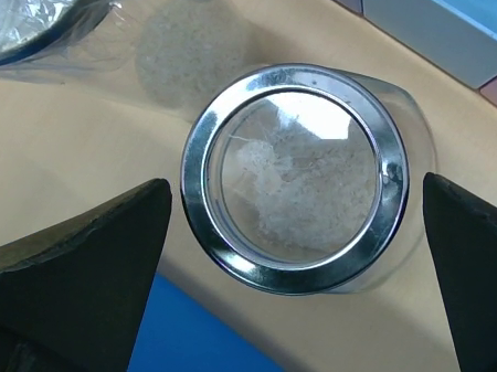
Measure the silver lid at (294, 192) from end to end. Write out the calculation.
True size ≈ 6.8 cm
Endpoints: (294, 65), (294, 294)
Size in pixels = 294 - 65 = 229 px
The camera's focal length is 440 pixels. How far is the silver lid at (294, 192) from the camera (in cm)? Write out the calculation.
Distance = focal length × true size / size in pixels = 440 × 6.8 / 229 = 13.1 cm
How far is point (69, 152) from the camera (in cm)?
24.8
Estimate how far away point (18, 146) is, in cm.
25.2
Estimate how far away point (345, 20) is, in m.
0.236
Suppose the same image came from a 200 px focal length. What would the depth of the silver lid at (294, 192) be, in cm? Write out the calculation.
Distance = focal length × true size / size in pixels = 200 × 6.8 / 229 = 5.9 cm
